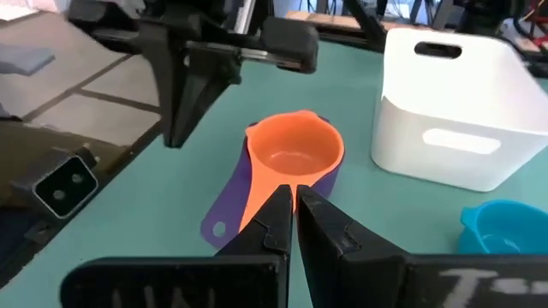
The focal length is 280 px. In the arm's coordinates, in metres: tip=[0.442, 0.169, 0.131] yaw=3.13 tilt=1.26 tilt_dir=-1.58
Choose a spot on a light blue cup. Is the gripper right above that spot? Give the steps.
Light blue cup: at (505, 223)
Where the gripper would land: below the picture
Offset right in the picture ~ 0.173 m
Offset up in the picture ~ 0.064 m
Picture right, in the arm's axes = (cos(yaw), sin(yaw)) = (cos(3.13), sin(3.13)) = (-1.000, 0.012)
Picture up, in the arm's axes = (-sin(yaw), cos(yaw)) = (-0.012, -1.000)
Move = offset right * picture right + offset up * picture up = 0.173 * (-1.000, 0.012) + 0.064 * (-0.012, -1.000) = (-0.174, -0.062) m
New position = tip + move = (0.442, 0.169) + (-0.174, -0.062) = (0.268, 0.107) m
Distance to move = sqrt((-0.174)**2 + (-0.062)**2) = 0.185 m
Lined up (within 0.02 m)? 0.185 >= 0.02, so no
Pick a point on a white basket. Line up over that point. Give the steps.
White basket: at (461, 131)
Where the gripper would land: below the picture
Offset right in the picture ~ 0.142 m
Offset up in the picture ~ 0.115 m
Picture right, in the arm's axes = (cos(yaw), sin(yaw)) = (cos(3.13), sin(3.13)) = (-1.000, 0.012)
Picture up, in the arm's axes = (-sin(yaw), cos(yaw)) = (-0.012, -1.000)
Move = offset right * picture right + offset up * picture up = 0.142 * (-1.000, 0.012) + 0.115 * (-0.012, -1.000) = (-0.143, -0.113) m
New position = tip + move = (0.442, 0.169) + (-0.143, -0.113) = (0.299, 0.056) m
Distance to move = sqrt((-0.143)**2 + (-0.113)**2) = 0.182 m
Already lined up (within 0.02 m)? 0.182 >= 0.02, so no
